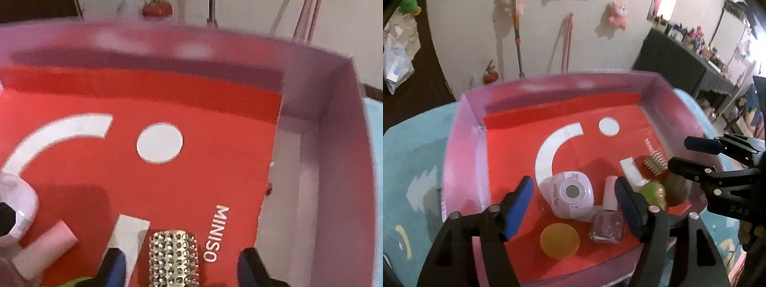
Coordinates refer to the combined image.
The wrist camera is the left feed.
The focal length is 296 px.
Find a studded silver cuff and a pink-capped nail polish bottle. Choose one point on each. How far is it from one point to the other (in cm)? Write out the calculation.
Studded silver cuff: at (174, 261), depth ≈ 13.9 cm
Pink-capped nail polish bottle: at (11, 275), depth ≈ 14.2 cm
Offset in the image plane ≈ 9.4 cm
Depth offset = 14.2 - 13.9 = 0.3 cm
Total distance = √(offset in the image plane² + depth offset²) = √(9.4² + 0.3²) = 9.4 cm
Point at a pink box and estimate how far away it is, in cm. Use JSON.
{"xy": [349, 184], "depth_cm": 13.2}
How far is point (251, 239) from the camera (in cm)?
16.3
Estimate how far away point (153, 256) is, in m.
0.143
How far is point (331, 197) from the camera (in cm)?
15.4
